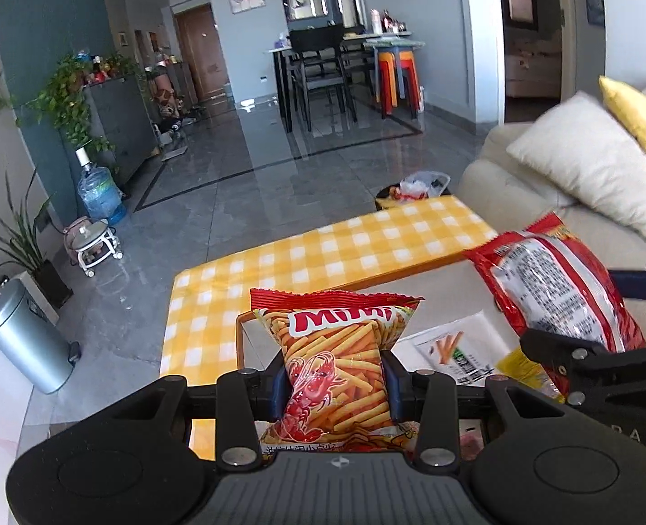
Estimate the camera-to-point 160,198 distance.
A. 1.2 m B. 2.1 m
B. 2.1 m
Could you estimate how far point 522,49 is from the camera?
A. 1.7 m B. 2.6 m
B. 2.6 m
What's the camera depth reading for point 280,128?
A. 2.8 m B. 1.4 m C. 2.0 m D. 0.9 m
A. 2.8 m
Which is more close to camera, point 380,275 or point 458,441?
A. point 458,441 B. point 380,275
A. point 458,441
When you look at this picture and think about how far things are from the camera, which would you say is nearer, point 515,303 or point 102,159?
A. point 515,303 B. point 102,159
A. point 515,303
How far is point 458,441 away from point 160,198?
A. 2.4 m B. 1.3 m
A. 2.4 m
